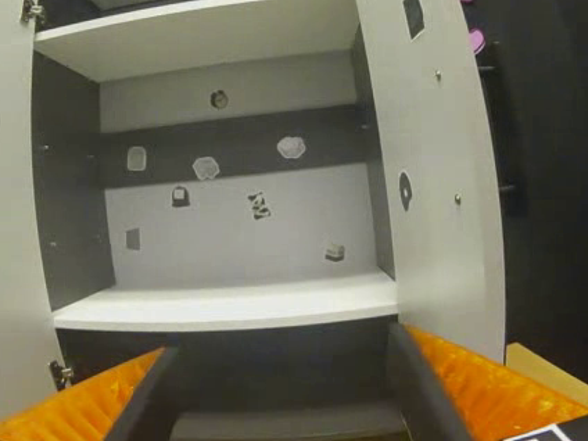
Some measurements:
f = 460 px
- the depth at the surface at (233, 111)? Roughly is fine.
- 79 centimeters
- The surface at (429, 99) is how far from the camera? Roughly is fine.
- 33 centimeters
- distance from camera to the surface at (146, 154)? Roughly is fine.
- 79 centimeters
- For my depth test, please say which of the surface at (558, 18) and the surface at (305, 433) is the farther object.
- The surface at (558, 18)
- How far is the surface at (214, 115) from the surface at (146, 154)? Roughly is fine.
- 16 centimeters
- Could you tell me how far apart the surface at (176, 150) and the surface at (305, 433) really are? Roughly is fine.
- 59 centimeters
